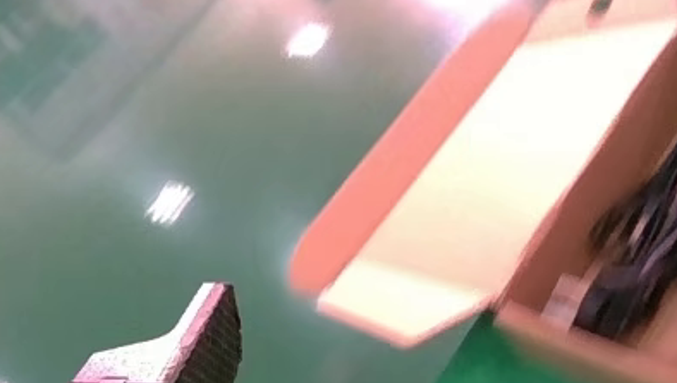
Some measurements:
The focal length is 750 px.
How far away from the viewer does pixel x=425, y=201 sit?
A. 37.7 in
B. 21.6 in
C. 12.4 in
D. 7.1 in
B
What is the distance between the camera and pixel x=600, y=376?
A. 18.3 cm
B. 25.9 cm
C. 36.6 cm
C
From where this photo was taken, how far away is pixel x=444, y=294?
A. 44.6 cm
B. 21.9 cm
A
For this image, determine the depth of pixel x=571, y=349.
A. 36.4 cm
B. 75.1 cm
A
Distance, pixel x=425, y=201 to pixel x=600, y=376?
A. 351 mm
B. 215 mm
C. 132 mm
B
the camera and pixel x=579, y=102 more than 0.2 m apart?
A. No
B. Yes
B
